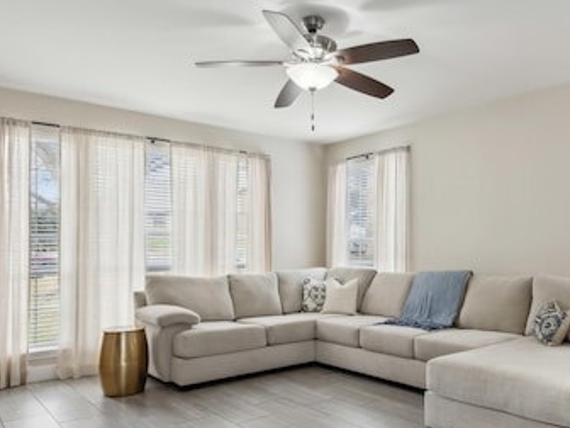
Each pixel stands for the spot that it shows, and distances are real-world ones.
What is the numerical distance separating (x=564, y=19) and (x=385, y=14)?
1113mm

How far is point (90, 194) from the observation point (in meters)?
5.17

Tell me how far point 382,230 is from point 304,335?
164 cm

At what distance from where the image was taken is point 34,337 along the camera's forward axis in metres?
4.89

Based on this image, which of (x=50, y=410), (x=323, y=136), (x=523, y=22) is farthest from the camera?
(x=323, y=136)

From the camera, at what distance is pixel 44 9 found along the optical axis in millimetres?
3296

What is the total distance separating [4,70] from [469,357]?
13.6 ft

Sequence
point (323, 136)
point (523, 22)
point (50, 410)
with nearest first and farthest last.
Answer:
1. point (523, 22)
2. point (50, 410)
3. point (323, 136)

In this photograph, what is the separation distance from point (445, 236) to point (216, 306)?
8.13 feet

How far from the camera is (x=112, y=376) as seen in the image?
4221 millimetres

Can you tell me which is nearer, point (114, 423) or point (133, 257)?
point (114, 423)

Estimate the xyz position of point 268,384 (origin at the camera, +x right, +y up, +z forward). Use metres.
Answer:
(-0.13, -1.52, 4.42)

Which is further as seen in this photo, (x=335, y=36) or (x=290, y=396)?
(x=290, y=396)

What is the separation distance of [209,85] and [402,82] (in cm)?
166

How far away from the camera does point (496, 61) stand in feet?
12.2

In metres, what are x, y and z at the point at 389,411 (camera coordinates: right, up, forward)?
(0.77, -1.46, 3.53)

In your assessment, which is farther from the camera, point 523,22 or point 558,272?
point 558,272

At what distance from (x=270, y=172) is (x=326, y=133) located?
0.85 metres

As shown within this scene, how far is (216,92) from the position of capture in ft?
15.6

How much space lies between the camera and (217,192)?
234 inches

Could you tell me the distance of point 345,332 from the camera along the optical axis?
15.4 feet

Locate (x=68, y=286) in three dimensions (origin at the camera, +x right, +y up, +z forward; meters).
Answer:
(-1.98, -0.69, 5.02)

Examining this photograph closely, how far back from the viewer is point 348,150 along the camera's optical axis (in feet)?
21.5
